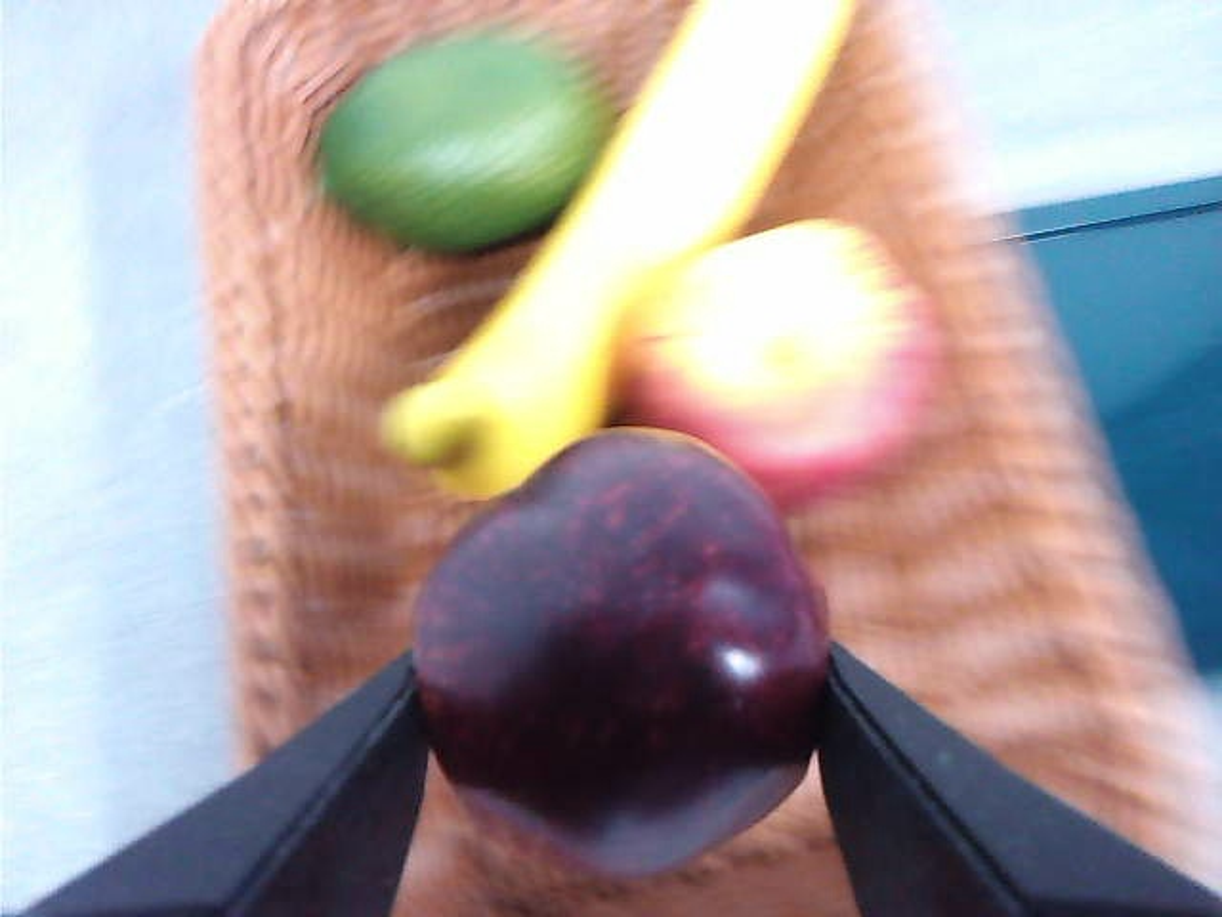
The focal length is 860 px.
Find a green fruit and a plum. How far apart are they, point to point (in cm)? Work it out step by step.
Green fruit: pixel (461, 136), depth ≈ 23.4 cm
Plum: pixel (623, 650), depth ≈ 8.8 cm
Offset across the image ≈ 11.5 cm
Depth offset = 23.4 − 8.8 = 14.6 cm
Straight-line distance = √(offset across the image² + depth offset²) = √(11.5² + 14.6²) = 18.6 cm
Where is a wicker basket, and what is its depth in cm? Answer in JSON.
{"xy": [285, 476], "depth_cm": 20.6}
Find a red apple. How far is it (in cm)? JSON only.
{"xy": [785, 354], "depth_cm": 20.0}
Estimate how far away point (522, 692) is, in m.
0.09
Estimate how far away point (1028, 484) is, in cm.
20.6
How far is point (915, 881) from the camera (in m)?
0.09
